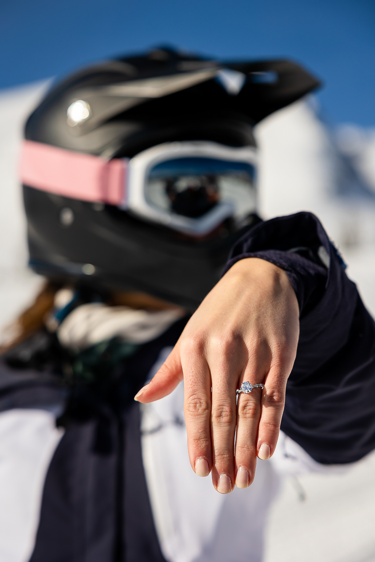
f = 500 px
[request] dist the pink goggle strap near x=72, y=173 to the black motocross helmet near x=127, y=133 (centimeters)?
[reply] That's roughly 7.5 cm.
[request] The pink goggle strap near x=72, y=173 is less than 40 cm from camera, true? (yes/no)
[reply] no
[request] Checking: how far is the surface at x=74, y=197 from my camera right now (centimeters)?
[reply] The depth is 55.2 cm.
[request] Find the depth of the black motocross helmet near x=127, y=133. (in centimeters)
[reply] 53.9 cm from the camera.
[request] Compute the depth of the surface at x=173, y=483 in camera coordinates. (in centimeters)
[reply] That's 40.4 cm.
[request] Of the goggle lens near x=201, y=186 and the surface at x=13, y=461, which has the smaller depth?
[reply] The surface at x=13, y=461, by the look of it.
